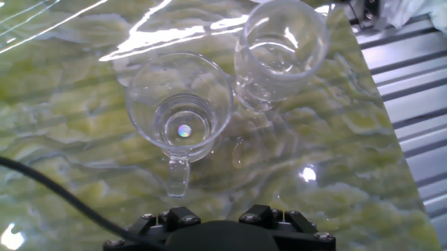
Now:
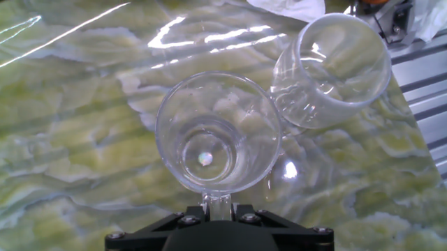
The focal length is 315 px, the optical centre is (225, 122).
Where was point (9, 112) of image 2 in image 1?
[18, 84]
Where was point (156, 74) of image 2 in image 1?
[143, 55]
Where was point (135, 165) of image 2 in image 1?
[121, 132]
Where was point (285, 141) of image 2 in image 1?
[255, 116]
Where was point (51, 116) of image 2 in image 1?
[52, 89]
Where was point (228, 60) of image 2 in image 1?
[209, 43]
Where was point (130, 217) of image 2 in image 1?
[115, 175]
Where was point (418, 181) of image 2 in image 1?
[379, 156]
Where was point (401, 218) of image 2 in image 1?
[360, 189]
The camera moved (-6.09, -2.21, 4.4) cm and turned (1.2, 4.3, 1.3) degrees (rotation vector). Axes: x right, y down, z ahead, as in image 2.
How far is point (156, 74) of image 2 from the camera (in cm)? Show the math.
Same point in image 1: (143, 55)
Lens distortion: small
Corrected for the turn = (143, 55) rotated by (-1.2, -4.3, -1.3) degrees = (116, 63)
Disparity in x = 116 - 156 = -40 px
Pixels from centre = 116 - 225 = -109 px
Depth = (focal length * move right - pixels from centre * move ahead) / disparity = (315 * (-6.09) - (-109) * 4.4) / (-40) = (-1918.35 - (-479.6)) / (-40) = -1438.75 / (-40) = 36.0 cm
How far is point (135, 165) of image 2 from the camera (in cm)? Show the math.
Same point in image 1: (121, 132)
Lens distortion: small
Corrected for the turn = (121, 132) rotated by (-1.2, -4.3, -1.3) degrees = (94, 142)
Disparity in x = 94 - 135 = -41 px
Pixels from centre = 94 - 225 = -131 px
Depth = (focal length * move right - pixels from centre * move ahead) / disparity = (315 * (-6.09) - (-131) * 4.4) / (-41) = (-1918.35 - (-576.4)) / (-41) = -1341.95 / (-41) = 32.7 cm
